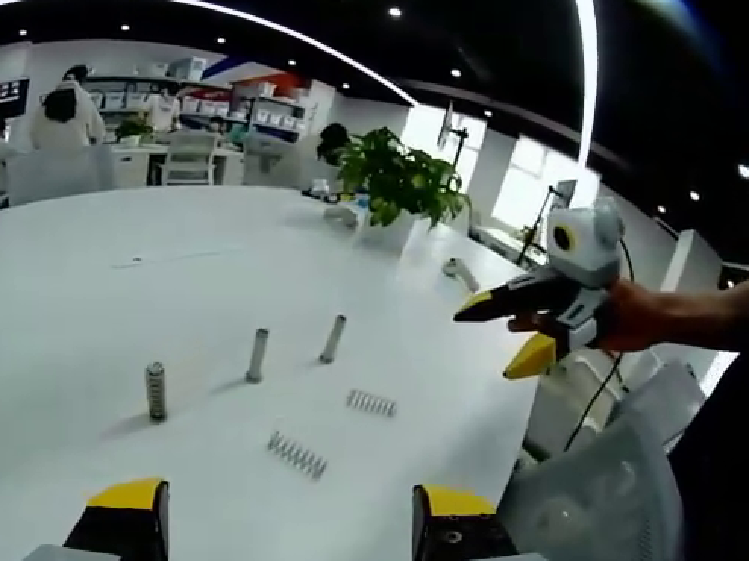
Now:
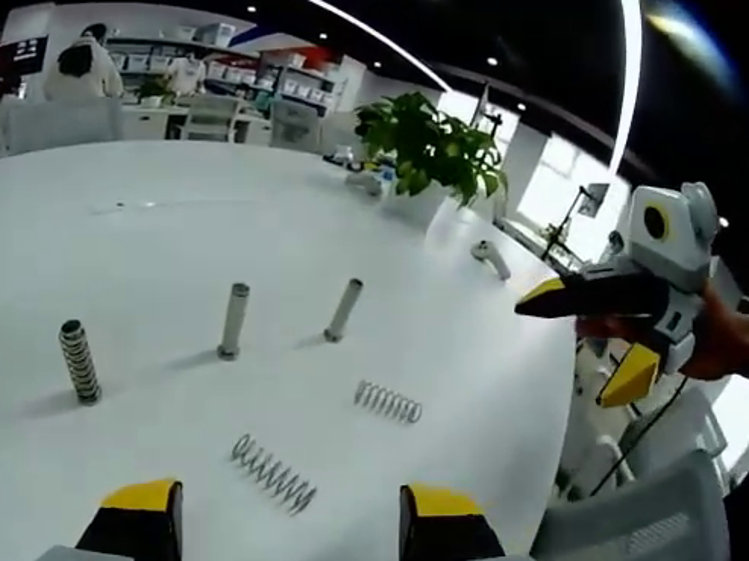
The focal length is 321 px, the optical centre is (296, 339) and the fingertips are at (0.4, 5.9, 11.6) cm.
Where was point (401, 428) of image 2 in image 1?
[383, 420]
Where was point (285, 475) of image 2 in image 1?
[307, 455]
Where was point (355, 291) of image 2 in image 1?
[340, 325]
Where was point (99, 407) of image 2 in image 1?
[166, 425]
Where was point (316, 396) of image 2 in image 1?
[320, 403]
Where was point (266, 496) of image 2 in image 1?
[294, 471]
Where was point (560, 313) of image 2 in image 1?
[491, 317]
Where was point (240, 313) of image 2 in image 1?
[262, 349]
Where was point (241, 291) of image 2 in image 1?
[263, 334]
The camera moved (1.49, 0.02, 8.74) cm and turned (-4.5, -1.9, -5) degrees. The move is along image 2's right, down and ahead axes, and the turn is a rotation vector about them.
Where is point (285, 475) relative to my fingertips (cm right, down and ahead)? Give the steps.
In image 1: (307, 455)
Lens distortion: small
Corrected for the turn = (307, 455) rotated by (4.5, 1.9, 5) degrees = (308, 428)
Shift in y = 428 - 475 = -47 px
Pixels from centre = 428 - 339 = 89 px
Depth = (focal length · move down - pixels from centre · move ahead) / shift = (321 · 0.02 - 89 · 8.74) / (-47) = (6.42 - 777.86) / (-47) = -771.44 / (-47) = 16.4 cm
Right of the camera ≈ -0.6 cm
Down from the camera ≈ 7.4 cm
From the fingertips = (right, down, depth) - fingertips = (-0.6, 7.4, 16.4) - (0.4, 5.9, 11.6) = (-1.0, 1.5, 4.8) cm
Between the fingers? no
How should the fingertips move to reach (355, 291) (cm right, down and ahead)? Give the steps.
In image 1: (340, 325)
Lens distortion: small
Corrected for the turn = (340, 325) rotated by (4.5, 1.9, 5) degrees = (353, 304)
Shift in y = 304 - 291 = 13 px
Pixels from centre = 304 - 339 = -35 px
Depth = (focal length · move down - pixels from centre · move ahead) / shift = (321 · 0.02 - (-35) · 8.74) / 13 = (6.42 - (-305.9)) / 13 = 312.32 / 13 = 24.0 cm
Right of the camera = (x - centre x) · depth / focal length = (355 - 296) · 24.0 / 321 = 4.4 cm
Down from the camera = (y - centre y) · depth / focal length = (291 - 339) · 24.0 / 321 = -3.6 cm
From the fingertips = (right, down, depth) - fingertips = (4.4, -3.6, 24.0) - (0.4, 5.9, 11.6) = (4.0, -9.5, 12.4) cm
Between the fingers? no
